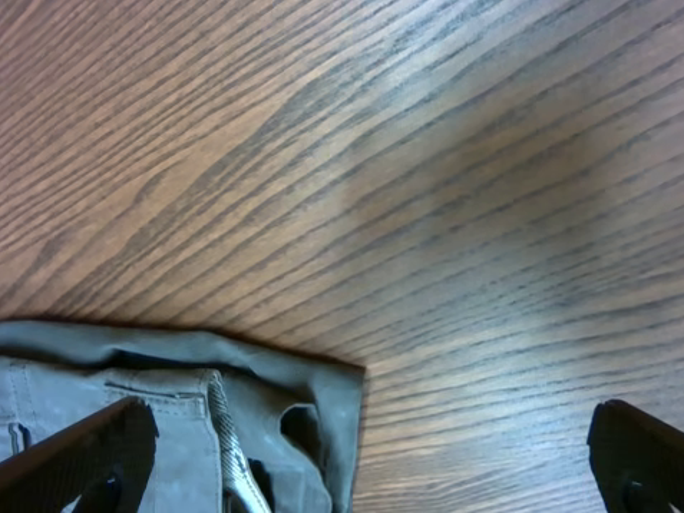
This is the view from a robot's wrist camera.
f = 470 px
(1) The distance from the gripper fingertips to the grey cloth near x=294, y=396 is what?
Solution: 135 mm
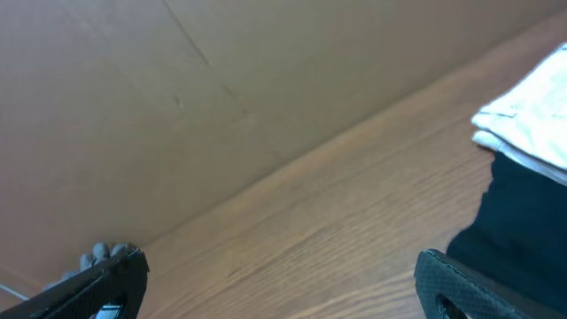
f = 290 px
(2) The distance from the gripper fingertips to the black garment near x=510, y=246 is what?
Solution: 268 mm
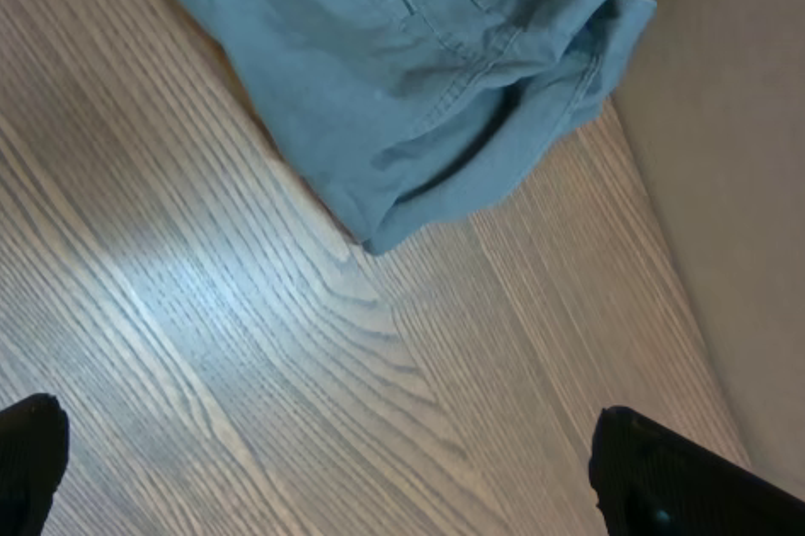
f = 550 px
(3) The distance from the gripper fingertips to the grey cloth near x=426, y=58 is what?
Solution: 268 mm
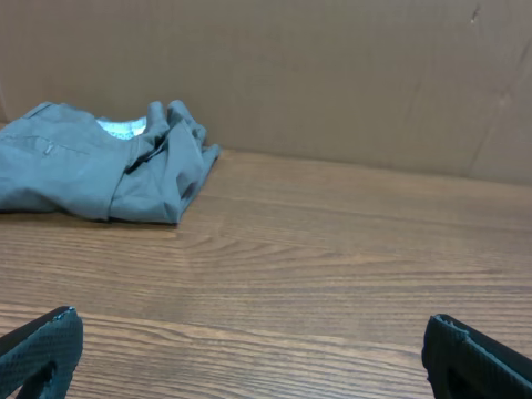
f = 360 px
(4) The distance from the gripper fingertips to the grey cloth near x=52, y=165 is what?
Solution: 388 mm
